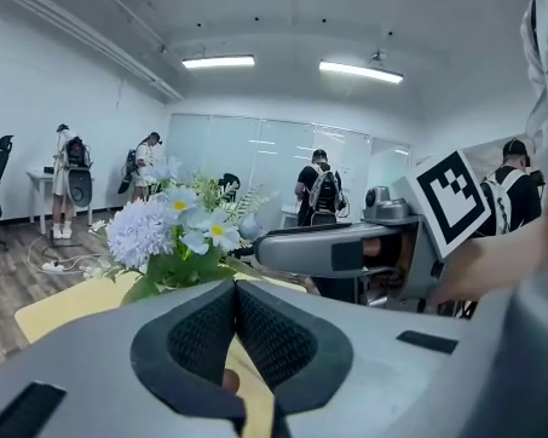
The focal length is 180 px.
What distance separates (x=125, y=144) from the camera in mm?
2871

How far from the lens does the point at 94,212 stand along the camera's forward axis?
8.371 ft

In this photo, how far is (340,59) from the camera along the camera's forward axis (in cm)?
298.2

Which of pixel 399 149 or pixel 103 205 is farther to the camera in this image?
pixel 399 149

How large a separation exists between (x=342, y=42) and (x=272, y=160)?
2.77 metres

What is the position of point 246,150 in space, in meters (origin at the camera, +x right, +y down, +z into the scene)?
(-0.592, -1.530, 3.880)

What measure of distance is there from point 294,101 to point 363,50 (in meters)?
1.80

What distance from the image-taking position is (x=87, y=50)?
125.1cm

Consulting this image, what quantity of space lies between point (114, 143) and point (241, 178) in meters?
2.87

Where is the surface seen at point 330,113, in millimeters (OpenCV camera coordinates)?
(1350, -2287, 3685)

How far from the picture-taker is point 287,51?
2.91 metres

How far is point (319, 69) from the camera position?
3.40 m

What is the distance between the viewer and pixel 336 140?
377.7 cm

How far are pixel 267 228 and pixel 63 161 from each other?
377.9cm

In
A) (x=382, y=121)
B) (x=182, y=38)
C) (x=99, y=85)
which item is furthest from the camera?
(x=382, y=121)

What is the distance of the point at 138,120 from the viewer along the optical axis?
3022 mm

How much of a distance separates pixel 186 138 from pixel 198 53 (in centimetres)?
209.7

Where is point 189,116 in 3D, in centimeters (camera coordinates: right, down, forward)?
(-207.1, -257.4, 381.8)

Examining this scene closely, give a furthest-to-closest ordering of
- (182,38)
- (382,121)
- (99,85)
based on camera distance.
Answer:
(382,121)
(182,38)
(99,85)

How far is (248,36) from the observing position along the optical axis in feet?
7.97

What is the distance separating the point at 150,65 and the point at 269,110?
2.94 meters

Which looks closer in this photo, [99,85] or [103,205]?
[99,85]

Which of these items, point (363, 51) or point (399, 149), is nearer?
point (363, 51)
